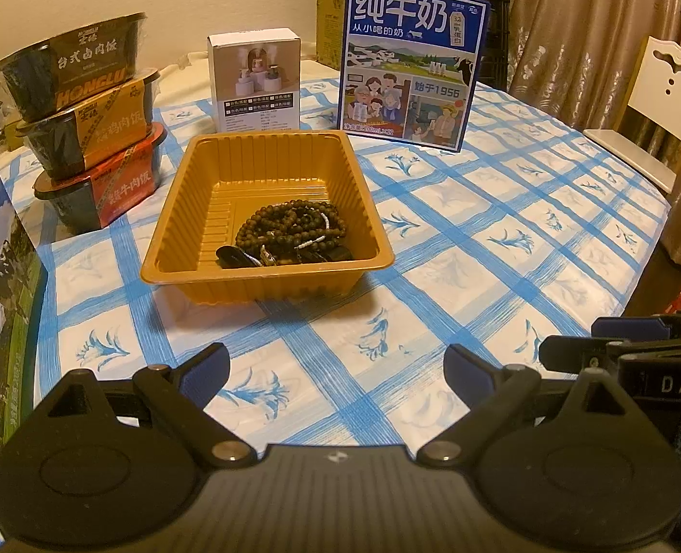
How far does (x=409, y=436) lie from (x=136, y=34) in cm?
51.8

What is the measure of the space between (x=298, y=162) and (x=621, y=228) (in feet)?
1.80

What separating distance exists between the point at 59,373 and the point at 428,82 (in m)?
0.64

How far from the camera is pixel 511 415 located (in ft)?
0.23

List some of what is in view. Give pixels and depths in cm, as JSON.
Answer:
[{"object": "jewelry", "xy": [294, 236], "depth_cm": 35.9}, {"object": "blue-checked tablecloth", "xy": [492, 243], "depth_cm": 41.8}, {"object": "blue milk box", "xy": [410, 64], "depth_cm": 50.6}, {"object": "orange tray", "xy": [202, 224], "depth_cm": 40.1}, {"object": "small white box", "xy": [255, 79], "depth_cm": 47.4}]

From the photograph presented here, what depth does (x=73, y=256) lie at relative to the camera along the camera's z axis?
0.36 meters

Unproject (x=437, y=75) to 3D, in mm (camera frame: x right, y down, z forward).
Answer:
(161, -329, 510)

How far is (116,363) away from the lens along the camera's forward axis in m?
0.27

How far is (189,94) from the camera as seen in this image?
0.78 metres

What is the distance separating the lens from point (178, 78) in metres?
0.87

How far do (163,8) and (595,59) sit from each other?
1853mm

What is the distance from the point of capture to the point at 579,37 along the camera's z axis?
46.39 inches

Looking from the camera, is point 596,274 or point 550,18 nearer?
point 596,274

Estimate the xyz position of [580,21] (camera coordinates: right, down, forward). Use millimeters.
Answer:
(1183, -1225, 1118)

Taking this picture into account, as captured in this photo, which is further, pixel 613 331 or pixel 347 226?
pixel 347 226

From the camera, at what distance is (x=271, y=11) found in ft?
3.51

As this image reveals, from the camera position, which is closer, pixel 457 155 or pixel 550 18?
pixel 457 155

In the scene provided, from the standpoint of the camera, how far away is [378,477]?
0.176 ft
